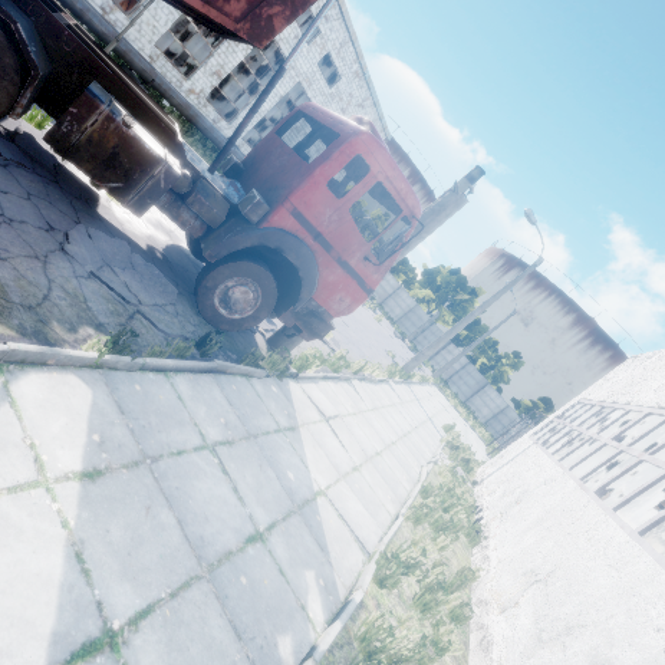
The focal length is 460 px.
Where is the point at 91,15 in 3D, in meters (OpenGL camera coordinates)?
(-7.99, 10.52, -13.80)

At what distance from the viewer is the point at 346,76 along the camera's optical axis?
30.6m

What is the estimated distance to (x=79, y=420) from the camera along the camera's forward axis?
3.56m

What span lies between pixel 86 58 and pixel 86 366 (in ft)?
12.8

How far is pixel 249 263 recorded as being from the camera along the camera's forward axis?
672 cm

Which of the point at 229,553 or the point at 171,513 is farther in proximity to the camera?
the point at 229,553

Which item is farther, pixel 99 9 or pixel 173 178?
pixel 99 9

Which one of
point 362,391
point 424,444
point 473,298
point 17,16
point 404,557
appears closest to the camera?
point 17,16

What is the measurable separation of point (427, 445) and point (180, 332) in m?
11.8

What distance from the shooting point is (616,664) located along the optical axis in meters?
4.84

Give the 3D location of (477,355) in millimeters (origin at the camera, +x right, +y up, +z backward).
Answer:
(18638, -2765, -62352)

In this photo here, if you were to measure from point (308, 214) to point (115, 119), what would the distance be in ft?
9.05

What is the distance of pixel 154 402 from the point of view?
4.56m

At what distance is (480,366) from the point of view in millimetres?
56446

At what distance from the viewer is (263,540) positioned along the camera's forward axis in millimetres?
4593

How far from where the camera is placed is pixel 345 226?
6807 millimetres

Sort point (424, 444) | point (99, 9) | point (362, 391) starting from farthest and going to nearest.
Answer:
point (99, 9) → point (424, 444) → point (362, 391)

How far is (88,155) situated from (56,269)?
1424mm

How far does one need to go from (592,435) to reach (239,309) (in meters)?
10.7

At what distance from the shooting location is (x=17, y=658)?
223 cm

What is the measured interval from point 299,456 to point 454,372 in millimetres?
48814

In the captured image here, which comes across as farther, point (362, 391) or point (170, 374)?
point (362, 391)

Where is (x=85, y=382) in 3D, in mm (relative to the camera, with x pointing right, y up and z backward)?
(-2173, -437, -3895)
